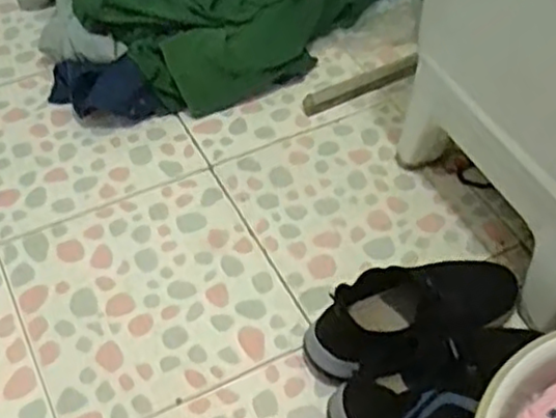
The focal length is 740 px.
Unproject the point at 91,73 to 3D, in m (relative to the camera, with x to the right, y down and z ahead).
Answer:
(-0.264, -0.193, 1.033)

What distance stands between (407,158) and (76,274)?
1.481 ft

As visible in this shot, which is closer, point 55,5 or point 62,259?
point 62,259

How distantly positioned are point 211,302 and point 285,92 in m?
0.372

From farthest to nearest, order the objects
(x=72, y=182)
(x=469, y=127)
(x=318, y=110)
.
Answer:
(x=318, y=110) > (x=72, y=182) > (x=469, y=127)

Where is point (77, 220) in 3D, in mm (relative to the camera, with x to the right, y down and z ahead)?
(-254, 14, 929)

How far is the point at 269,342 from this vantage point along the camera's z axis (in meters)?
0.841

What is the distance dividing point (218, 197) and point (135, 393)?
0.278 meters

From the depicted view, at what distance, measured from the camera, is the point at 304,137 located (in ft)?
3.436

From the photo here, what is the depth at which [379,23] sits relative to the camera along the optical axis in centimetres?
115.8

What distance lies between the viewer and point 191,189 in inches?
38.08

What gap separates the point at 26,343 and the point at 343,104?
0.552m

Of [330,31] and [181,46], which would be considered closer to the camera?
[181,46]

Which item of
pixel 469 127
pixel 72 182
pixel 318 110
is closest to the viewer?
pixel 469 127

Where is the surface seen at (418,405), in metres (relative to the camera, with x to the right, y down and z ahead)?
(0.137, 0.191, 0.732)

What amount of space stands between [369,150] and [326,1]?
0.277 metres

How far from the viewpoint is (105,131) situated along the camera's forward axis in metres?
1.034

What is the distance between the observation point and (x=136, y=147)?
1027 millimetres

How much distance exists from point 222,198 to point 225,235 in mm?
56

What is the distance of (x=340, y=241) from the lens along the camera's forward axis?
92.5cm

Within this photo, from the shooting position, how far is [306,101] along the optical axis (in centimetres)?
108.8

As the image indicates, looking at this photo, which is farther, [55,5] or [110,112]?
[55,5]

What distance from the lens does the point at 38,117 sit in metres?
1.028
